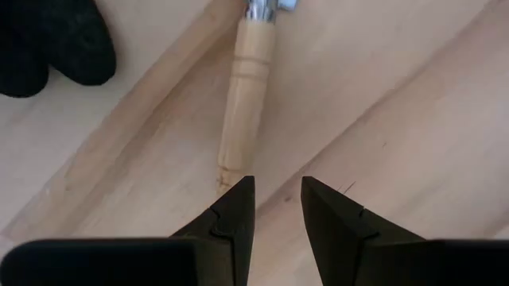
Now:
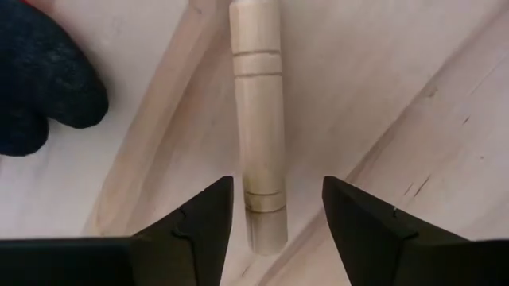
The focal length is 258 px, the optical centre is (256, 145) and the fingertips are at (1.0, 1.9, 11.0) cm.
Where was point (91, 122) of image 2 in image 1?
[98, 82]
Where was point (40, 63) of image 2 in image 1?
[65, 21]
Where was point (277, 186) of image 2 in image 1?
[245, 166]
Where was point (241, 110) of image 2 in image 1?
[231, 102]
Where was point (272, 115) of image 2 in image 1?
[254, 110]
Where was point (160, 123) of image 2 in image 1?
[154, 98]
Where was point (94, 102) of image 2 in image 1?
[105, 66]
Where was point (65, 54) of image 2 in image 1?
[90, 19]
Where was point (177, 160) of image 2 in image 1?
[161, 132]
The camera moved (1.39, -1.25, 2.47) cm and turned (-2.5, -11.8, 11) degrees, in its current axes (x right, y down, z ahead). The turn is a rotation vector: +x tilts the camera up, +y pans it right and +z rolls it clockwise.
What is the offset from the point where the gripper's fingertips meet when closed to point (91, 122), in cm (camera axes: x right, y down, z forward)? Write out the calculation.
Same point in image 1: (98, 82)
Lens distortion: small
Corrected for the turn = (98, 82) rotated by (2.5, 11.8, -11) degrees = (154, 101)
Parallax in x = 154 - 91 = 63 px
Pixels from centre = 154 - 256 = -102 px
Depth = (focal length × move right - pixels from centre × move ahead) / parallax = (258 × 1.39 - (-102) × 2.47) / 63 = (358.62 - (-251.94)) / 63 = 610.56 / 63 = 9.7 cm
Right of the camera = (x - centre x) × depth / focal length = (91 - 256) × 9.7 / 258 = -6.2 cm
Down from the camera = (y - centre y) × depth / focal length = (122 - 145) × 9.7 / 258 = -0.9 cm
From the fingertips = (right, down, depth) - fingertips = (-6.2, -0.9, 9.7) - (1.0, 1.9, 11.0) = (-7.2, -2.8, -1.3) cm
Between the fingers? no
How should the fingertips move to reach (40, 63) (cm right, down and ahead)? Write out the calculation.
Same point in image 1: (65, 21)
Lens distortion: small
Corrected for the turn = (65, 21) rotated by (2.5, 11.8, -11) degrees = (117, 54)
Parallax in x = 117 - 40 = 77 px
Pixels from centre = 117 - 256 = -139 px
Depth = (focal length × move right - pixels from centre × move ahead) / parallax = (258 × 1.39 - (-139) × 2.47) / 77 = (358.62 - (-343.33)) / 77 = 701.95 / 77 = 9.1 cm
Right of the camera ≈ -7.8 cm
Down from the camera ≈ -2.9 cm
From the fingertips = (right, down, depth) - fingertips = (-7.8, -2.9, 9.1) - (1.0, 1.9, 11.0) = (-8.8, -4.8, -1.9) cm
Between the fingers? no
